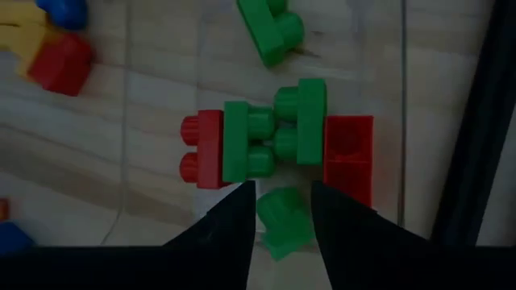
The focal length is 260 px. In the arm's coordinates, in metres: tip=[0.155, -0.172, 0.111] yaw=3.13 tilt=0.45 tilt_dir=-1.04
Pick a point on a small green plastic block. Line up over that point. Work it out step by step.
Small green plastic block: pixel (275, 25)
Going straight down, the gripper lands at: (306, 171)
Offset right in the picture ≈ -0.021 m
Offset up in the picture ≈ 0.113 m
Picture right, in the arm's axes = (cos(yaw), sin(yaw)) = (cos(3.13), sin(3.13)) = (-1.000, 0.012)
Picture up, in the arm's axes = (-sin(yaw), cos(yaw)) = (-0.012, -1.000)
Move = offset right · picture right + offset up · picture up = -0.021 · (-1.000, 0.012) + 0.113 · (-0.012, -1.000) = (0.020, -0.113) m
Goal = tip + move = (0.155, -0.172) + (0.020, -0.113) = (0.175, -0.285) m
Distance to move = √(0.020² + (-0.113)²) = 0.115 m
Lined up before moving (within 0.02 m)? 0.115 ≥ 0.02, so no
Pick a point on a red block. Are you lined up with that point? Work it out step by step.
Red block: pixel (348, 129)
Going straight down, the gripper lands at: (306, 171)
Offset right in the picture ≈ 0.032 m
Offset up in the picture ≈ 0.032 m
Picture right, in the arm's axes = (cos(yaw), sin(yaw)) = (cos(3.13), sin(3.13)) = (-1.000, 0.012)
Picture up, in the arm's axes = (-sin(yaw), cos(yaw)) = (-0.012, -1.000)
Move = offset right · picture right + offset up · picture up = 0.032 · (-1.000, 0.012) + 0.032 · (-0.012, -1.000) = (-0.032, -0.032) m
Goal = tip + move = (0.155, -0.172) + (-0.032, -0.032) = (0.123, -0.204) m
Distance to move = √((-0.032)² + (-0.032)²) = 0.045 m
Lined up (within 0.02 m)? 0.045 ≥ 0.02, so no
